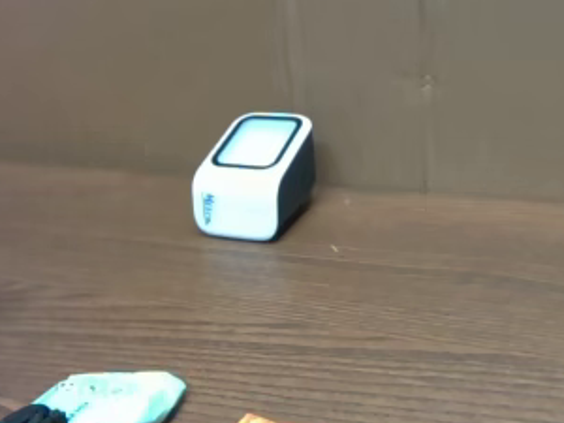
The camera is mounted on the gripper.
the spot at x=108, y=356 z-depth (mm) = 447
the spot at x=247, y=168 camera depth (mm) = 576
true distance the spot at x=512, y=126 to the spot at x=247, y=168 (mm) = 258
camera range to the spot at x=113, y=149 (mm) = 832
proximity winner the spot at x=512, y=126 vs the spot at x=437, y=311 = spot at x=437, y=311
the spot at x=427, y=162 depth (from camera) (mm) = 626
